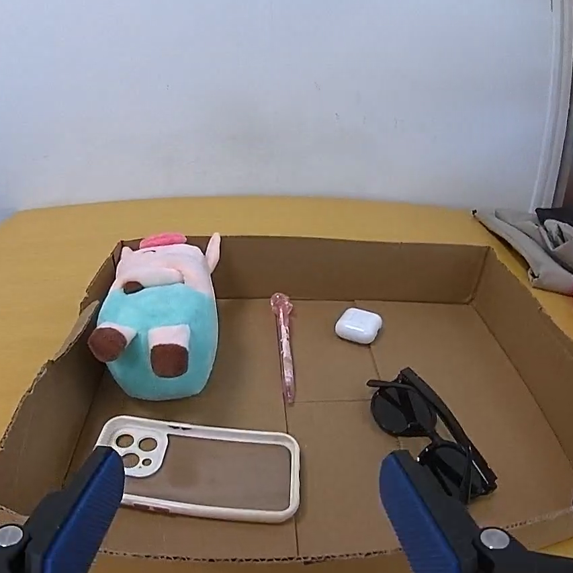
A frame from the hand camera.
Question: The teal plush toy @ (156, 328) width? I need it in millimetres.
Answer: The teal plush toy @ (156, 328): about 95 millimetres.

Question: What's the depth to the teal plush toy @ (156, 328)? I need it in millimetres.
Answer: Roughly 289 millimetres from the viewpoint.

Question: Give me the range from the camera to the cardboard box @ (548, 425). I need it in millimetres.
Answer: Approximately 315 millimetres.

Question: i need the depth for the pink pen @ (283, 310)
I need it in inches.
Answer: It's 17.6 inches away.

